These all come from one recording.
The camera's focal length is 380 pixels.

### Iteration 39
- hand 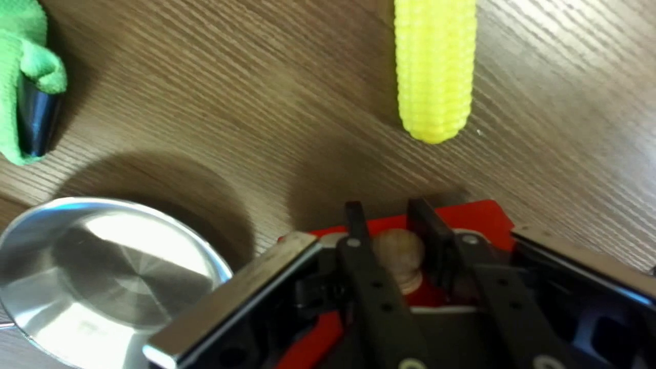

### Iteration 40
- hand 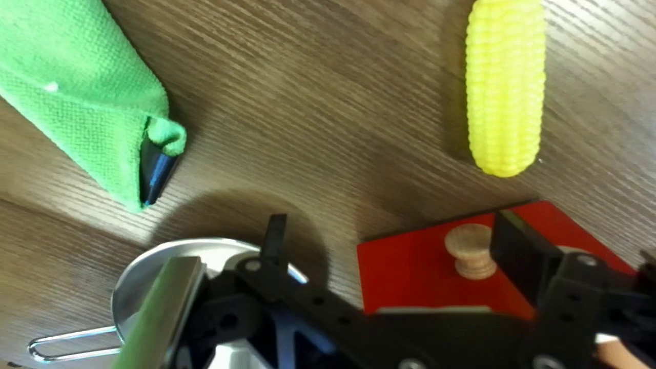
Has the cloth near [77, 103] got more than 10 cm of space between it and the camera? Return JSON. {"value": true}
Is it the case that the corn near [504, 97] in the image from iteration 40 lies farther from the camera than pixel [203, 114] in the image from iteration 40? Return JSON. {"value": false}
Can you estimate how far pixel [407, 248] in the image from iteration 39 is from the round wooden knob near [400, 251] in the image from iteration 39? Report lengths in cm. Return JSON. {"value_cm": 0.3}
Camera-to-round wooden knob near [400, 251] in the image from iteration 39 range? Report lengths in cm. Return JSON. {"value_cm": 14.6}
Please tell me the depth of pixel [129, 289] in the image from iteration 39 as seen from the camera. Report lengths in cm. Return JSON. {"value_cm": 24.0}
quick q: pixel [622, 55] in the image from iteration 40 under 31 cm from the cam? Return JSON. {"value": true}
